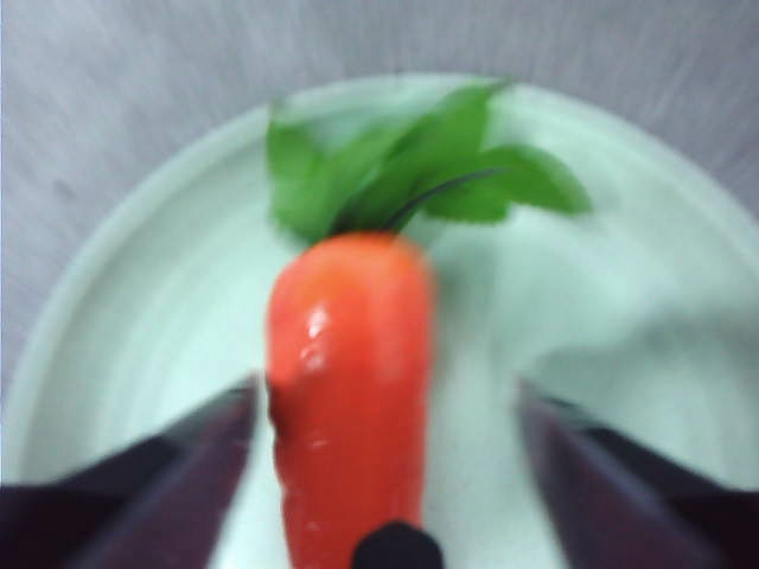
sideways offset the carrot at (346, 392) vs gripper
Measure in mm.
Looks like 9 millimeters left.

